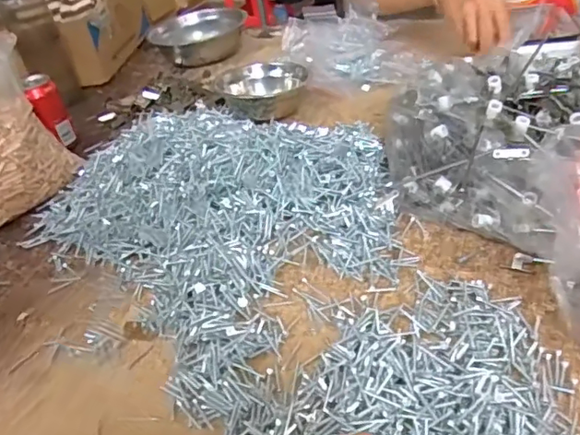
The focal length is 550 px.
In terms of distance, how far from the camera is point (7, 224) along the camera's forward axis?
74.0cm

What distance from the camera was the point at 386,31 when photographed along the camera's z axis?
107.1 centimetres

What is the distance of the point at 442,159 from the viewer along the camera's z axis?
2.079ft

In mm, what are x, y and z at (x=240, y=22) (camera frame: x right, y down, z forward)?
(-102, -401, 1121)

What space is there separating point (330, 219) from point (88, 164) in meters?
0.401

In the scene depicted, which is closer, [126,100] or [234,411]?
[234,411]

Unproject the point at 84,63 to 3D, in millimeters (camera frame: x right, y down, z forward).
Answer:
(-415, -312, 1103)

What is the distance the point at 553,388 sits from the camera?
16.81 inches

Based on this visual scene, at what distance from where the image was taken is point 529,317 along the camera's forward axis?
49.5cm

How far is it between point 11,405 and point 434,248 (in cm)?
43.9

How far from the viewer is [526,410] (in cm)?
40.7

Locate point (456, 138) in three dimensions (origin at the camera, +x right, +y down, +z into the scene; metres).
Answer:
(0.198, -0.093, 0.646)

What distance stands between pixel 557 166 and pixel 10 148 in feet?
2.145

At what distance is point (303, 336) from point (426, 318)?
0.114 m

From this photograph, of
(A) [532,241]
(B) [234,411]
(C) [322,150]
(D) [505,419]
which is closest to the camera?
(D) [505,419]

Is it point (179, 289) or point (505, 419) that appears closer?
point (505, 419)

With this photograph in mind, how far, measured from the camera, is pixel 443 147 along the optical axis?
0.643 meters

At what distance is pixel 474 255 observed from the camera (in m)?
0.564

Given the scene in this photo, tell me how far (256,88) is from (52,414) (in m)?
0.601

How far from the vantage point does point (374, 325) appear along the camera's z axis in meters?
0.484

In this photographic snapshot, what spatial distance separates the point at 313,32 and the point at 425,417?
77.6 centimetres

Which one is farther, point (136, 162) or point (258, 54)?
point (258, 54)

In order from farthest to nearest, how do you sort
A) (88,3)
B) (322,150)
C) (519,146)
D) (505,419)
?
(88,3) > (322,150) > (519,146) > (505,419)
